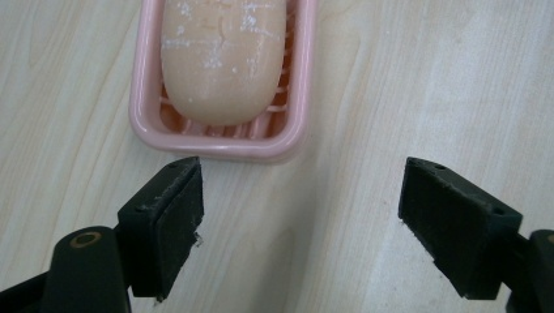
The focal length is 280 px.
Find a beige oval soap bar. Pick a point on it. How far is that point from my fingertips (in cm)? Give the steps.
Where the fingertips would meet: at (302, 172), depth ≈ 11.2 cm
Beige oval soap bar: at (222, 34), depth ≈ 12.0 cm
Forward = object depth − fingertip depth = 12.0 − 11.2 = 0.8 cm
Right of the fingertips ≈ -3.3 cm
Down from the fingertips ≈ -5.8 cm
Straight-line distance = √(forward² + right² + down²) = √(0.8² + (-3.3)² + (-5.8)²) = 6.7 cm
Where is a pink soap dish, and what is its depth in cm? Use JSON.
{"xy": [264, 140], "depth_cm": 12.8}
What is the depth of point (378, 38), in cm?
16.1
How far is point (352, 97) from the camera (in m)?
0.16
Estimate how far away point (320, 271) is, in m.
0.15
